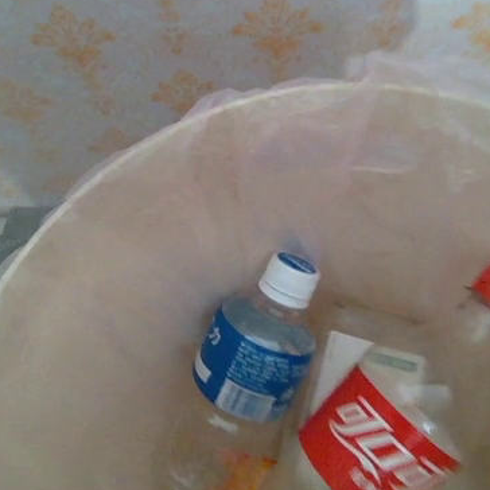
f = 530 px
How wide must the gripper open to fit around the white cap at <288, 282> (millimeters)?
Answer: 29 mm
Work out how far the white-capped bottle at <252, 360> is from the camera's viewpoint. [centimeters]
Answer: 28.7 cm
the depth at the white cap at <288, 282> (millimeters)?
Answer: 296 mm
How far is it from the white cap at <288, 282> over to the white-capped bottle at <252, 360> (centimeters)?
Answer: 4.7 cm
